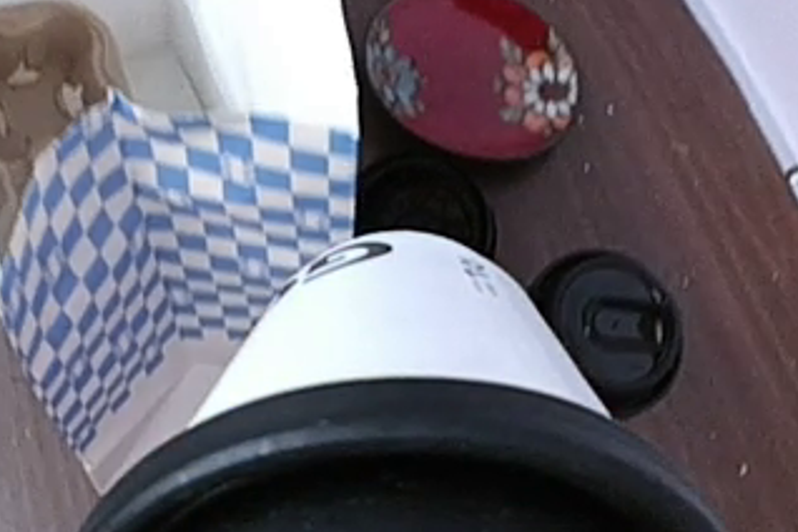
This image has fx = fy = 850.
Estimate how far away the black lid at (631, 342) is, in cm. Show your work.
Physical span ≈ 8.3 cm
Endpoints: (572, 255), (665, 392)
Span in pixels = √((665 − 572)² + (392 − 255)²) = 166 px
Distance = focal length × physical span / span in pixels = 850 × 8.3 / 166 = 42.5 cm
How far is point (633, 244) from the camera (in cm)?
57.9
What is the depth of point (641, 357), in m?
0.41
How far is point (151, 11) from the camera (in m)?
0.50
